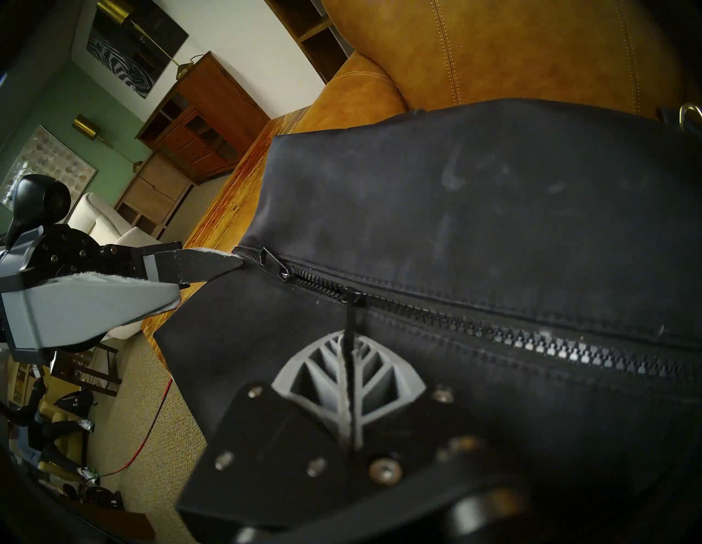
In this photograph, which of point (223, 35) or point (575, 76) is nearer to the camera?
point (575, 76)

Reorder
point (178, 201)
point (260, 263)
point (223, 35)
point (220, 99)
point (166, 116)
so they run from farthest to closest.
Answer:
1. point (178, 201)
2. point (166, 116)
3. point (220, 99)
4. point (223, 35)
5. point (260, 263)

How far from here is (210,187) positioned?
2962mm

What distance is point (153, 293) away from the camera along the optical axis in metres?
0.098

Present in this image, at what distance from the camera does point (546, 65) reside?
0.995 ft

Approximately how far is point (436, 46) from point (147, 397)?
2.420m

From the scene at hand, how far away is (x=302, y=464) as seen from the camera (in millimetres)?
52

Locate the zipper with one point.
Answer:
(493,327)

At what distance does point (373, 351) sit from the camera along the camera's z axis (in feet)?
0.318

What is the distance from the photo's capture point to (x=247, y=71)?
73.48 inches

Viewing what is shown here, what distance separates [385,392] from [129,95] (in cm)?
429.3

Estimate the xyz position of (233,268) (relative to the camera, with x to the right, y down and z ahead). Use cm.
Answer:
(-7.8, 0.1, 18.0)

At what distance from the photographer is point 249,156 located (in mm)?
1224

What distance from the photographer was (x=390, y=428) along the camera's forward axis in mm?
63

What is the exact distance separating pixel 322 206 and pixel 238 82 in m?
2.546

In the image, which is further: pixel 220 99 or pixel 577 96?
pixel 220 99

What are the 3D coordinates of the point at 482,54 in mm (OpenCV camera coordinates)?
(207, -323, 348)

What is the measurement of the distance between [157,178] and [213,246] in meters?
3.063
